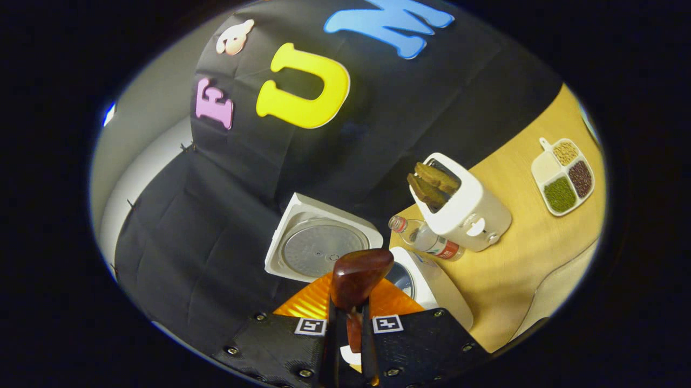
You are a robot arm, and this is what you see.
farther from camera: the white toaster located at [469, 209] or the small plastic bottle located at [424, 240]?
a. the white toaster
b. the small plastic bottle
b. the small plastic bottle
What is the depth value of the raised lid located at [318, 248]?
a. 330 mm
b. 71 mm
c. 198 mm
d. 119 mm
a. 330 mm
Tell me the distance from the viewpoint to the dark wooden spoon located at [361, 276].
a. 44 mm
b. 75 mm
b. 75 mm
Check whether the surface at [206, 145] lies at a greater depth than the surface at [471, 104].
a. No
b. Yes
b. Yes
what depth is the surface at [440, 221] at
a. 373 mm
b. 536 mm
c. 259 mm
c. 259 mm
Which one's nearer, the surface at [348, 307] or the surface at [415, 241]?
a. the surface at [415, 241]
b. the surface at [348, 307]
b. the surface at [348, 307]
What's the range from the camera to the surface at [287, 161]?
a. 626 mm
b. 1052 mm
c. 222 mm
d. 372 mm
a. 626 mm
